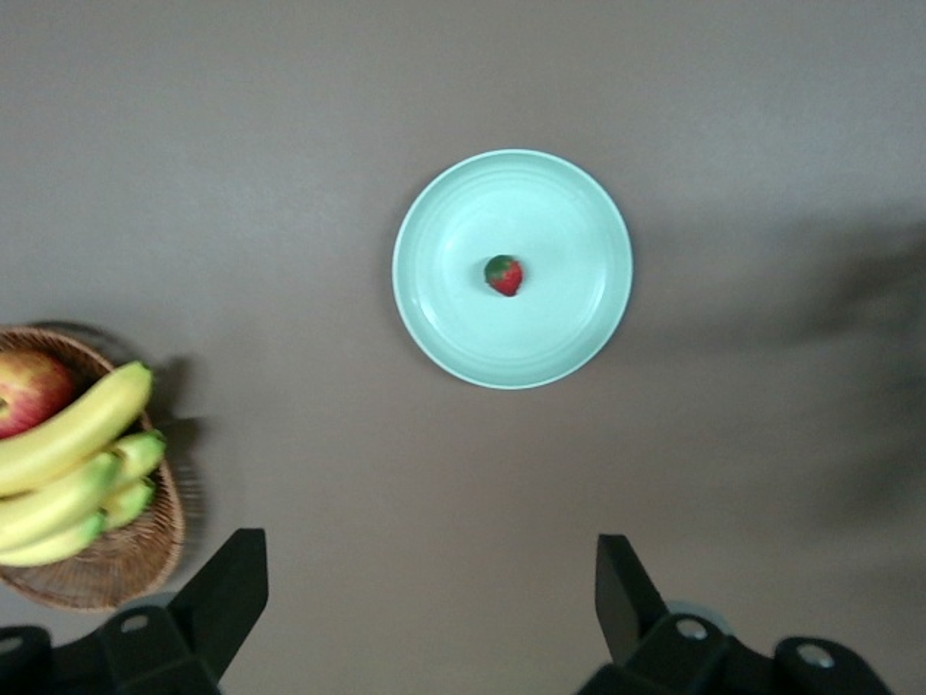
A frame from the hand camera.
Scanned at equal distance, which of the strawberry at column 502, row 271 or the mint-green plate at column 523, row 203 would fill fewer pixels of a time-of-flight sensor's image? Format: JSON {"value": "the strawberry"}
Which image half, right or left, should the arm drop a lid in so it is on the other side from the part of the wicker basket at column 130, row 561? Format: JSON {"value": "right"}
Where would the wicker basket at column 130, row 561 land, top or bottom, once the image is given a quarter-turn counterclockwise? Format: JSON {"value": "bottom"}
